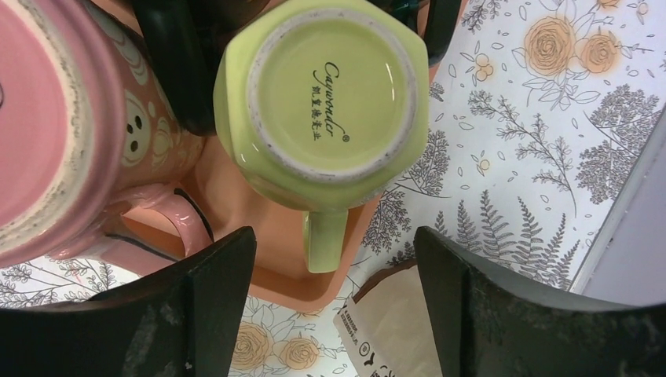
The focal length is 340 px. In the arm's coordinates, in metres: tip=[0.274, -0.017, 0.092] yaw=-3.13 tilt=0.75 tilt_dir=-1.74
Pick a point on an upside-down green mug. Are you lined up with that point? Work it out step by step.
Upside-down green mug: pixel (322, 95)
Spot straight below the gripper: (334, 234)
Offset right in the image ≈ -0.010 m
Offset up in the image ≈ 0.053 m
Image right, in the arm's axes = (cos(yaw), sin(yaw)) = (cos(-3.13), sin(-3.13)) = (-1.000, -0.012)
Image up, in the arm's axes = (-sin(yaw), cos(yaw)) = (0.012, -1.000)
Move = offset right × image right + offset up × image up = -0.010 × (-1.000, -0.012) + 0.053 × (0.012, -1.000) = (0.011, -0.053) m
Goal = tip + move = (0.274, -0.017) + (0.011, -0.053) = (0.285, -0.070) m
Length of the move = √(0.011² + (-0.053)²) = 0.054 m
Lined up (within 0.02 m)? 0.054 ≥ 0.02, so no
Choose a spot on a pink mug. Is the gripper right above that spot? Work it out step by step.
Pink mug: pixel (48, 126)
Spot straight below the gripper: (334, 234)
Offset right in the image ≈ -0.079 m
Offset up in the image ≈ 0.045 m
Image right, in the arm's axes = (cos(yaw), sin(yaw)) = (cos(-3.13), sin(-3.13)) = (-1.000, -0.012)
Image up, in the arm's axes = (-sin(yaw), cos(yaw)) = (0.012, -1.000)
Move = offset right × image right + offset up × image up = -0.079 × (-1.000, -0.012) + 0.045 × (0.012, -1.000) = (0.080, -0.044) m
Goal = tip + move = (0.274, -0.017) + (0.080, -0.044) = (0.354, -0.061) m
Length of the move = √(0.080² + (-0.044)²) = 0.091 m
Lined up (within 0.02 m)? 0.091 ≥ 0.02, so no
